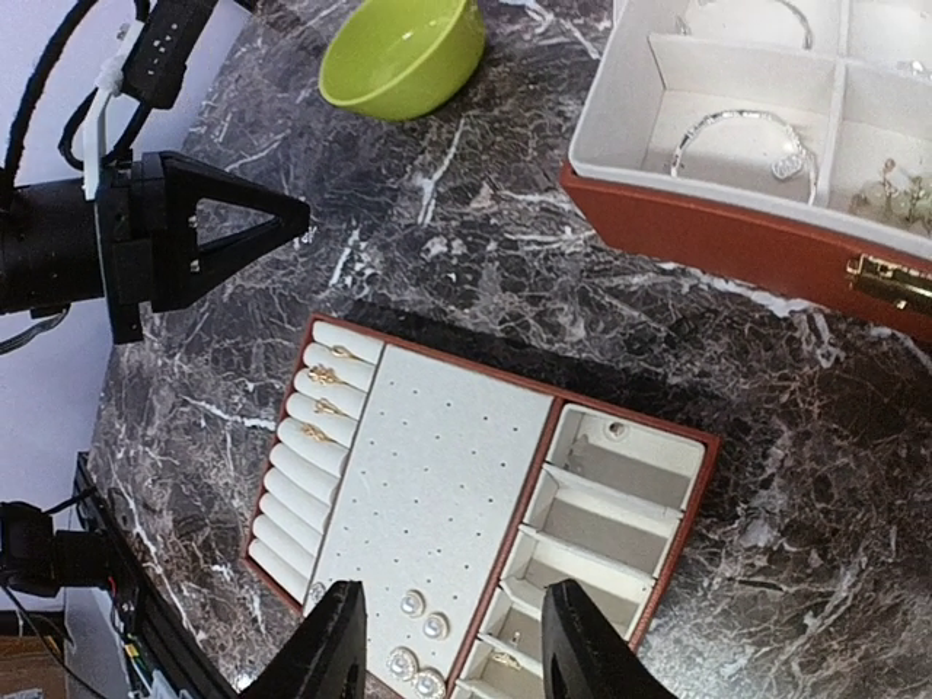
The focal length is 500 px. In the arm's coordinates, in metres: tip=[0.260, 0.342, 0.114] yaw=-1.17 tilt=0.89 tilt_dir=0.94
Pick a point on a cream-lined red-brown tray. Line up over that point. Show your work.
Cream-lined red-brown tray: pixel (455, 484)
Spot straight below the gripper: (584, 555)
Error right in the picture ≈ -0.052 m
Error up in the picture ≈ 0.028 m
Picture right, in the arm's axes = (cos(yaw), sin(yaw)) = (cos(-1.17), sin(-1.17)) = (0.390, -0.921)
Picture up, in the arm's axes = (-sin(yaw), cos(yaw)) = (0.921, 0.390)
Move = error right × picture right + error up × picture up = -0.052 × (0.390, -0.921) + 0.028 × (0.921, 0.390) = (0.006, 0.059) m
Goal = tip + move = (0.260, 0.342) + (0.006, 0.059) = (0.266, 0.401) m
Length of the move = √(0.006² + 0.059²) = 0.059 m
Already lined up (within 0.02 m)? 0.059 ≥ 0.02, so no
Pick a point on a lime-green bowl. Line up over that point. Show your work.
Lime-green bowl: pixel (402, 54)
Spot straight below the gripper: (584, 555)
Error right in the picture ≈ -0.096 m
Error up in the picture ≈ 0.302 m
Picture right, in the arm's axes = (cos(yaw), sin(yaw)) = (cos(-1.17), sin(-1.17)) = (0.390, -0.921)
Picture up, in the arm's axes = (-sin(yaw), cos(yaw)) = (0.921, 0.390)
Move = error right × picture right + error up × picture up = -0.096 × (0.390, -0.921) + 0.302 × (0.921, 0.390) = (0.241, 0.206) m
Goal = tip + move = (0.260, 0.342) + (0.241, 0.206) = (0.501, 0.548) m
Length of the move = √(0.241² + 0.206²) = 0.317 m
Already lined up (within 0.02 m)? 0.317 ≥ 0.02, so no
